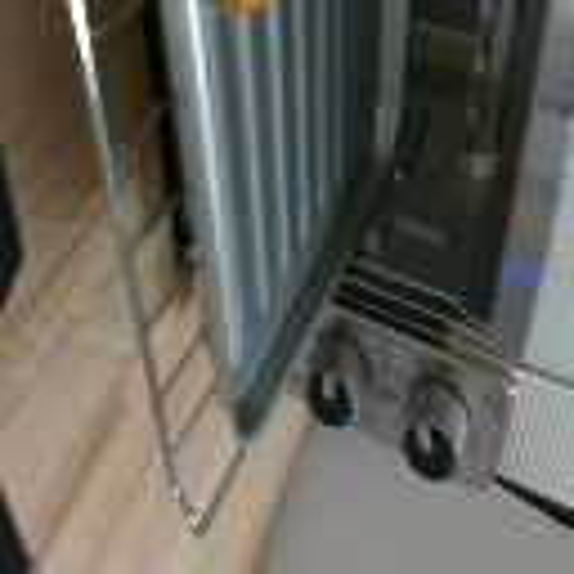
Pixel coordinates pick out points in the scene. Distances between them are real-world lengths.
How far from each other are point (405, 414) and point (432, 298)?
5.1 cm

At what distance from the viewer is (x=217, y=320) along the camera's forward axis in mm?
203

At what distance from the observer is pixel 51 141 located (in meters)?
0.256

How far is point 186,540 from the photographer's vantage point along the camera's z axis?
1.476ft

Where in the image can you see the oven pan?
[289,181]

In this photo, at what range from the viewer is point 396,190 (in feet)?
1.172

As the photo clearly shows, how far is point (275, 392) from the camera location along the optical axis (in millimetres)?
259

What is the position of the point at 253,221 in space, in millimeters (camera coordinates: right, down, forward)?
(-14, -20, 228)

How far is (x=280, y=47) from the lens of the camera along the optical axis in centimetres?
22.1

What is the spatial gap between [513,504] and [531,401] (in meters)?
0.223

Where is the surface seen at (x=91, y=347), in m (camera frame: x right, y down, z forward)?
(-0.108, 0.025, 0.307)

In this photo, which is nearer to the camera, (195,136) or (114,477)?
(195,136)

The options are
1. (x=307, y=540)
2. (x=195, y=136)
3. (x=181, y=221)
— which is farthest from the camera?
(x=307, y=540)

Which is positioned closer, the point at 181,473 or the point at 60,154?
the point at 60,154

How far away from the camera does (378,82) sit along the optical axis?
340 mm

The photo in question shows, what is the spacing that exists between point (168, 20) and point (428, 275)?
0.202m

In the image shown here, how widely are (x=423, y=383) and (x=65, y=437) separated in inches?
7.70

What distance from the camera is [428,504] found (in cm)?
72.0
